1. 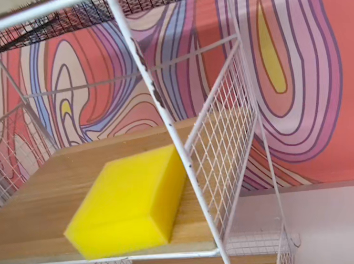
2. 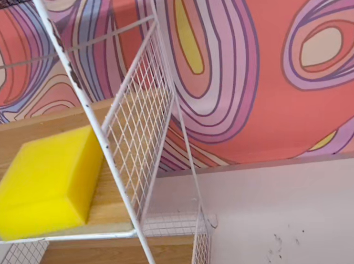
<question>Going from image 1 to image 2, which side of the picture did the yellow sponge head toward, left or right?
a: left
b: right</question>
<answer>a: left</answer>
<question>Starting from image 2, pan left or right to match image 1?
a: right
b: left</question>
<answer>b: left</answer>
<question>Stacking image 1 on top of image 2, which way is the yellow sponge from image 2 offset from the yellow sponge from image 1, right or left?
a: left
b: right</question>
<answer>a: left</answer>
